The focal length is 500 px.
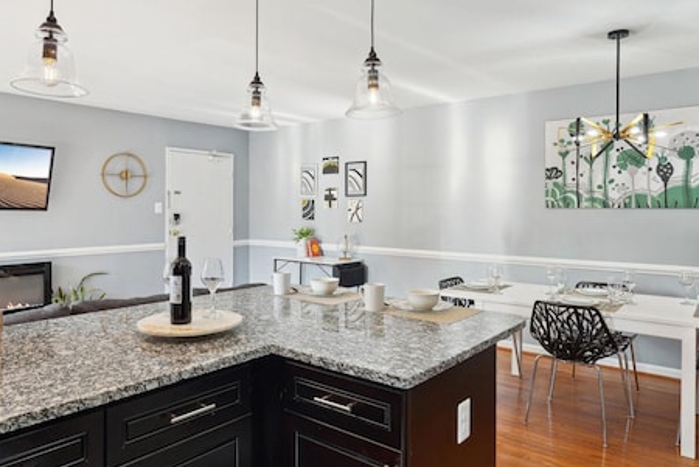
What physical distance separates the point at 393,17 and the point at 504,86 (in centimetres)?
191

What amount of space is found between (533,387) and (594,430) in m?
0.49

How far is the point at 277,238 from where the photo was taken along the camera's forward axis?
268 inches

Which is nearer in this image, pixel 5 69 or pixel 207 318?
pixel 207 318

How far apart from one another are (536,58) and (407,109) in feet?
6.36

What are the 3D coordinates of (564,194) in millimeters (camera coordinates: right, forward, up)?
(1922, 4423, 352)

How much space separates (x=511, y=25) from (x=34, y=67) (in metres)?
2.54

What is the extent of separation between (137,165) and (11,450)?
518 cm

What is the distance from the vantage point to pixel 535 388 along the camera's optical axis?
3.85m

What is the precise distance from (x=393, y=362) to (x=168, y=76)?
12.0ft

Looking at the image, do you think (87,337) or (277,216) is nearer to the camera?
(87,337)

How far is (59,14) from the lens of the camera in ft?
9.30

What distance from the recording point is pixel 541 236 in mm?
4587

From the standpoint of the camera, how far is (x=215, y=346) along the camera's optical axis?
5.31 feet

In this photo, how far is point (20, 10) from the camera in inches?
110

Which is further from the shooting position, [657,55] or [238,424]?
[657,55]

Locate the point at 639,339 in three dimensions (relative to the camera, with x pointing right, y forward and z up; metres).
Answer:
(2.41, 4.15, -0.87)

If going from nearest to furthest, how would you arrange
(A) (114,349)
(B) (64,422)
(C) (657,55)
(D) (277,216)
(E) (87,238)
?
(B) (64,422), (A) (114,349), (C) (657,55), (E) (87,238), (D) (277,216)

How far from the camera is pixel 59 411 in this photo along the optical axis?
1.15 m

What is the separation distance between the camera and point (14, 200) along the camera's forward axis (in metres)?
4.85

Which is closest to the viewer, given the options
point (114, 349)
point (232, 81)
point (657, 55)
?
point (114, 349)

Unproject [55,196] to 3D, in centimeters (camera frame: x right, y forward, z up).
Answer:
(-304, 518, 39)

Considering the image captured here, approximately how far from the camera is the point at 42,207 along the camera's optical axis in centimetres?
505
